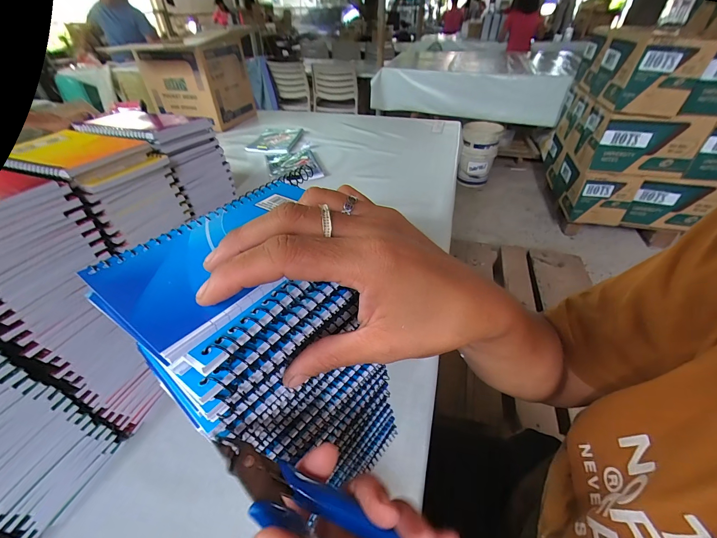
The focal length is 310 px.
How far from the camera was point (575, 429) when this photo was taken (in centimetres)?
25.1

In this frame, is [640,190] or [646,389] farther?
[640,190]

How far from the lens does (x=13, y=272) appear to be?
9.34 inches

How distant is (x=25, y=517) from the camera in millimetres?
279

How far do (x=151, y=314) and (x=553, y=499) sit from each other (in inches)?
12.65

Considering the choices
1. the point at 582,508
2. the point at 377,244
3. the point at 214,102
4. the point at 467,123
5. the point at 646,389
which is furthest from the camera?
the point at 467,123

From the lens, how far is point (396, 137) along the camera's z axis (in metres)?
1.16

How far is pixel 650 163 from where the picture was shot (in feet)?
5.19

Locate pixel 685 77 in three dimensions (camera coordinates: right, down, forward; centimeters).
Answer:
(141.5, -82.8, 134.1)

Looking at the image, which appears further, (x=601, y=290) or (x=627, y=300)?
(x=601, y=290)

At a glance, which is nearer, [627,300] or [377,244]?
[377,244]

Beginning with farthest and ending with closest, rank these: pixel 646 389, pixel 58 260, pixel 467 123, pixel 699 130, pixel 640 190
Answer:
pixel 467 123, pixel 640 190, pixel 699 130, pixel 58 260, pixel 646 389

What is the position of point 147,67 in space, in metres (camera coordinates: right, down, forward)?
(-0.797, -0.762, 1.169)

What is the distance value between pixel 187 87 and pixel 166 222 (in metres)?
1.12

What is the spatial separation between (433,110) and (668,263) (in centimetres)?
278.5

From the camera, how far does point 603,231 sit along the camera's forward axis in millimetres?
1943

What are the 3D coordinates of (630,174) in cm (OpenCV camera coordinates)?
(143.2, -49.9, 162.9)

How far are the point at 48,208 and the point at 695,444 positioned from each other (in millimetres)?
458

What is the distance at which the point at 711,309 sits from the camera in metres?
0.18

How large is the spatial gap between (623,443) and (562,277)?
1.47m

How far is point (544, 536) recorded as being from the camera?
0.812 ft

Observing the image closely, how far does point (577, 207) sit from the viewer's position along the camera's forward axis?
5.833 feet

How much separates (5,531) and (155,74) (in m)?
1.41
